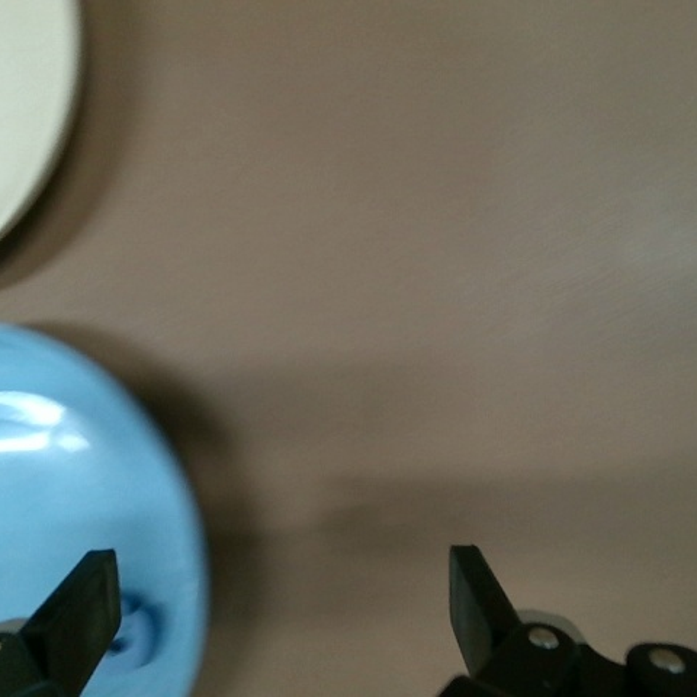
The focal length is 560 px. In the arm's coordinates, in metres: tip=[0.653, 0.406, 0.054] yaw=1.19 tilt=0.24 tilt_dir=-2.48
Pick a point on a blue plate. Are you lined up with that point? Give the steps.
Blue plate: pixel (7, 461)
Where the gripper would land: (326, 501)
Error right in the image ~ -0.138 m
Error up in the image ~ 0.015 m
Image right, in the arm's axes = (cos(yaw), sin(yaw)) = (cos(1.19), sin(1.19)) = (0.372, 0.928)
Image up, in the arm's axes = (-sin(yaw), cos(yaw)) = (-0.928, 0.372)
Move = error right * image right + error up * image up = -0.138 * (0.372, 0.928) + 0.015 * (-0.928, 0.372) = (-0.065, -0.122) m
Goal = tip + move = (0.653, 0.406) + (-0.065, -0.122) = (0.588, 0.284) m
Distance to move = sqrt((-0.065)**2 + (-0.122)**2) = 0.138 m
Lined up (within 0.02 m)? 0.138 >= 0.02, so no
